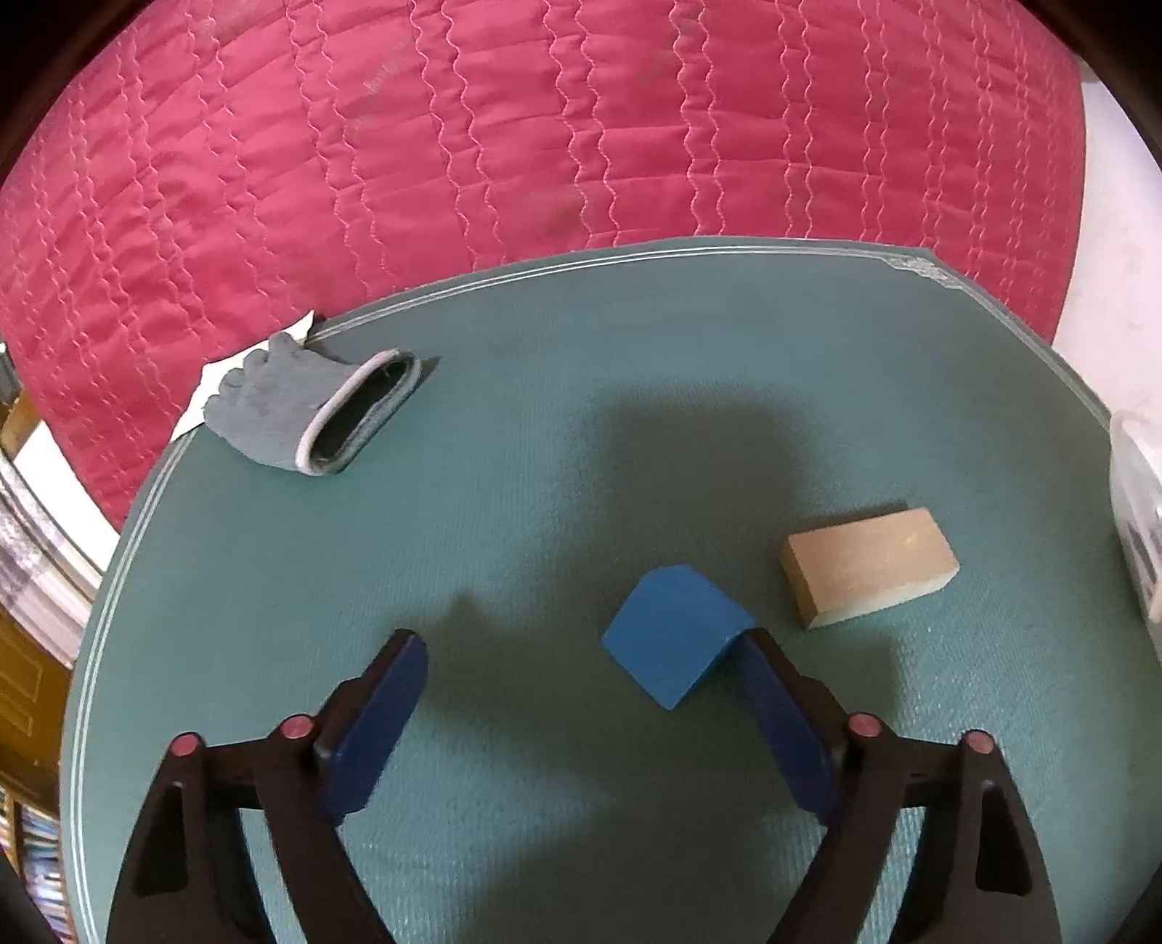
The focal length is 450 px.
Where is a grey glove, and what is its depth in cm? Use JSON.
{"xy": [300, 411], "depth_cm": 21.1}
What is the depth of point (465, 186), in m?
0.28
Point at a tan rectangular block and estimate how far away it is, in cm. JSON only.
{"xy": [869, 565], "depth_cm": 11.5}
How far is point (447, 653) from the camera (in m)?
0.13
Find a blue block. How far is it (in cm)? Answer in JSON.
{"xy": [675, 624], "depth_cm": 11.3}
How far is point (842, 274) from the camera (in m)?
0.28
